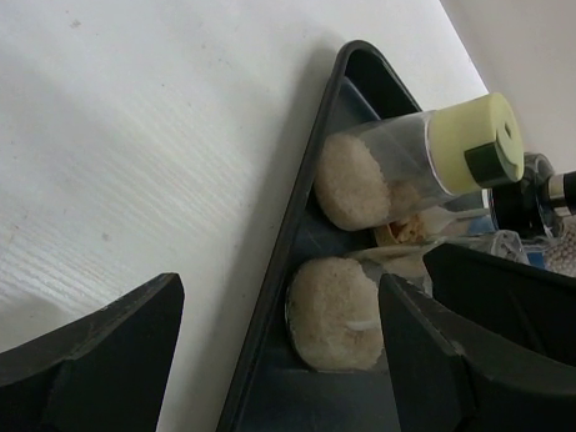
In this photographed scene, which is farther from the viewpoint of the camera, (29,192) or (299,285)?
(299,285)

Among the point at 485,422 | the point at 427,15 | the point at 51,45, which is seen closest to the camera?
the point at 485,422

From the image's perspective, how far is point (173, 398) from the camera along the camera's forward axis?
0.199 m

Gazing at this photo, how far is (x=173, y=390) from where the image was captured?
0.199 meters

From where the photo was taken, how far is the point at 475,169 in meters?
0.238

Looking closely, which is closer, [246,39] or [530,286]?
[530,286]

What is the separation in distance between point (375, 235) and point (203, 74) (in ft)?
0.508

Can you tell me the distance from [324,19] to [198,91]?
14.2 centimetres

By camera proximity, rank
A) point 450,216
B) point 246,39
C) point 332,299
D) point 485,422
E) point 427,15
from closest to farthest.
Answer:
1. point 485,422
2. point 332,299
3. point 246,39
4. point 450,216
5. point 427,15

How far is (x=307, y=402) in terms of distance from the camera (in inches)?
10.09

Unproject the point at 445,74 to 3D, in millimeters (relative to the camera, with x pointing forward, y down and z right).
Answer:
(490, -142, 159)

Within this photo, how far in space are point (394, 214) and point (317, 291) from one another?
75 millimetres

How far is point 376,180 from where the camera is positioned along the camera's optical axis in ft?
0.890

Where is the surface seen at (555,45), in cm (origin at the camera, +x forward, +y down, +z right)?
(54.0, -19.0, 29.9)

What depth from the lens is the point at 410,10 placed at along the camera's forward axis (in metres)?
0.455

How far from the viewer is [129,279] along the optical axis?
0.194 metres

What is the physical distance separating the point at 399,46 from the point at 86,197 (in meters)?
0.322

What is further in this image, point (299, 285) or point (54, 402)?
point (299, 285)

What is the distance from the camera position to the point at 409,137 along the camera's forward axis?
25.7 centimetres

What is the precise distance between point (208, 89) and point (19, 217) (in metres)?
0.113

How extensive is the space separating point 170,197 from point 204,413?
0.313 feet

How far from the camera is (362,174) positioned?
27.4 cm

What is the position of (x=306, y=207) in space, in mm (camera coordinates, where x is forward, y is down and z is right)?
(286, -5, 11)
